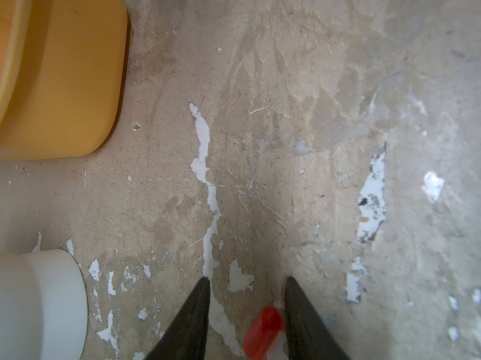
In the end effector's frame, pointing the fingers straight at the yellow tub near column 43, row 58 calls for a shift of 12 cm left and 9 cm up.
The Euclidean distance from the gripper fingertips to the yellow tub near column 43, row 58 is 17 cm.
